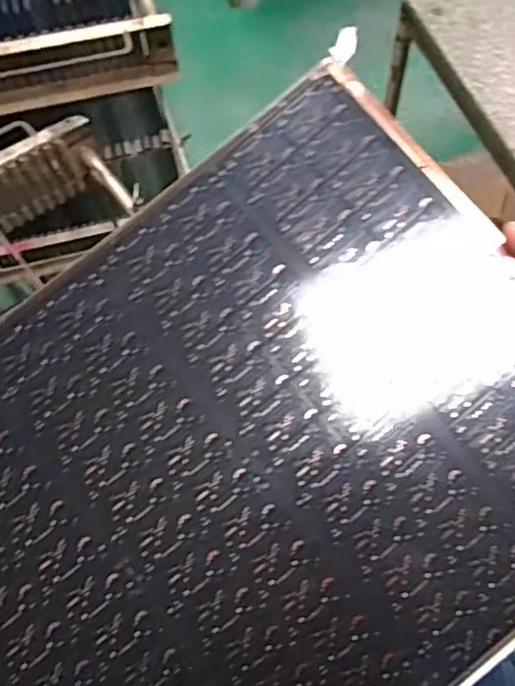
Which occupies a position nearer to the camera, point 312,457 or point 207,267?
point 312,457

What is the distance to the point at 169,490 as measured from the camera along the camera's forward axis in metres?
0.31

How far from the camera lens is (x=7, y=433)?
32.2 cm

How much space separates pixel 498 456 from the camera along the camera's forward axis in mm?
285

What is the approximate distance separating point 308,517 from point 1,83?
723mm

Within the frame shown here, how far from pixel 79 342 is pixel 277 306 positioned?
0.11 meters

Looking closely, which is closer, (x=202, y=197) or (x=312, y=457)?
(x=312, y=457)

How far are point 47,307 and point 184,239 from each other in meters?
0.09

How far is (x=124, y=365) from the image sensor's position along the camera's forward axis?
12.72 inches

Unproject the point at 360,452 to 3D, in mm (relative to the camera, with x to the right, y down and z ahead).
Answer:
(55, 58, 297)

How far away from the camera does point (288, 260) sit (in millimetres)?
323

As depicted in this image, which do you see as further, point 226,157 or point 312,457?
point 226,157

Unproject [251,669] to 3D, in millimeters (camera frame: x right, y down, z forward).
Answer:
(-2, 166, 281)

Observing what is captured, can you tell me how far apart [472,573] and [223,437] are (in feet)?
0.48

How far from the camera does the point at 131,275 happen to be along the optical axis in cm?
33.5

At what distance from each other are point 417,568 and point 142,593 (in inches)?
5.61

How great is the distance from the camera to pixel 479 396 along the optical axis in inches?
11.44

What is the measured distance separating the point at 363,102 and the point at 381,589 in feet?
0.86

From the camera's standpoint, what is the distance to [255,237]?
0.33m

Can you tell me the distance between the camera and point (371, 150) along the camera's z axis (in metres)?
0.33

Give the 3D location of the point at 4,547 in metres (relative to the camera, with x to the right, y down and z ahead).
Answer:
(-0.130, 0.107, 0.307)
